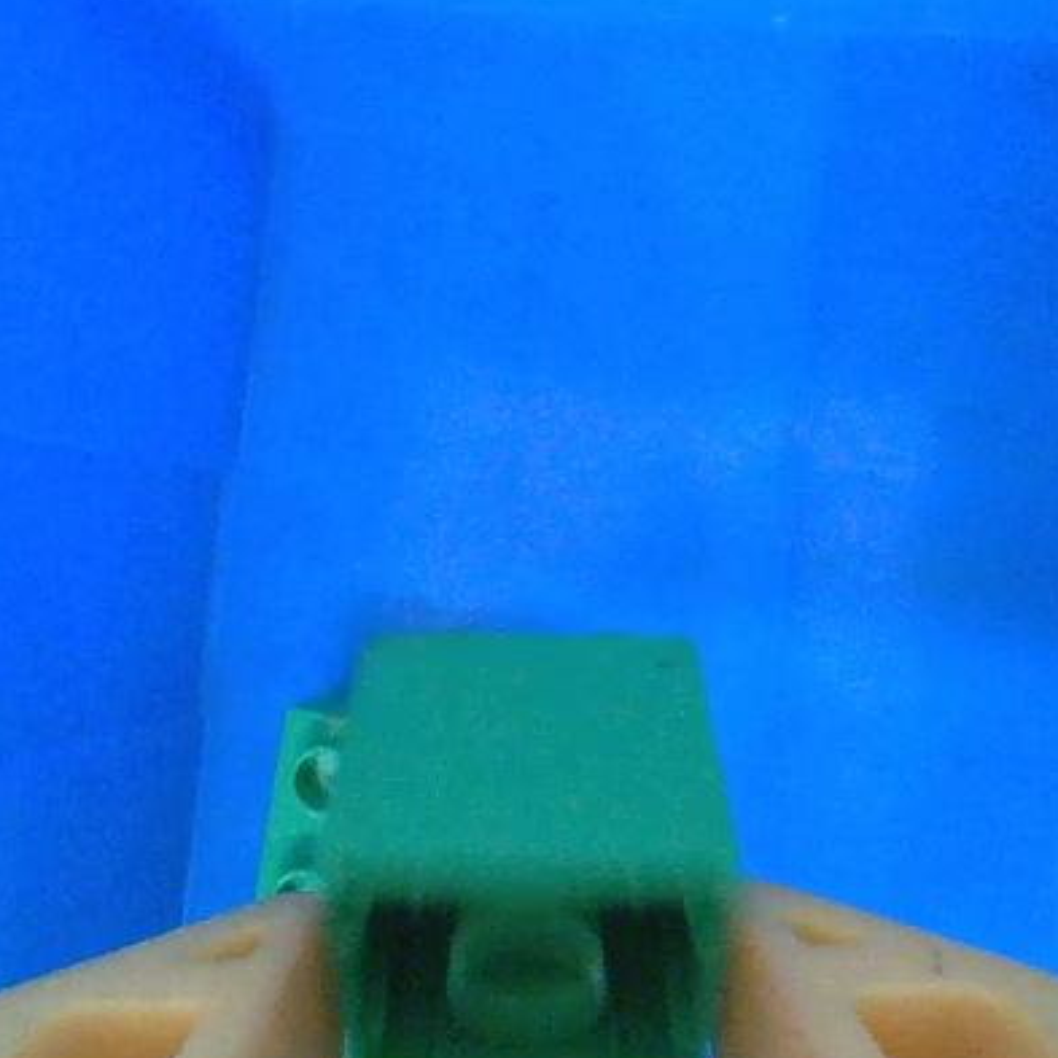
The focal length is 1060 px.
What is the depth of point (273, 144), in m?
0.16
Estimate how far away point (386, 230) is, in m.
0.16
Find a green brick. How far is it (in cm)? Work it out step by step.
Pixel: (531, 860)
Edges: (321, 857), (735, 864)
Apparent size = √((735 - 321)² + (864 - 857)²) = 414 px
Real size ≈ 3.2 cm
Distance from the camera = focal length · real size / apparent size = 1060 · 3.2 / 414 = 8.2 cm
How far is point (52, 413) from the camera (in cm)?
11.5
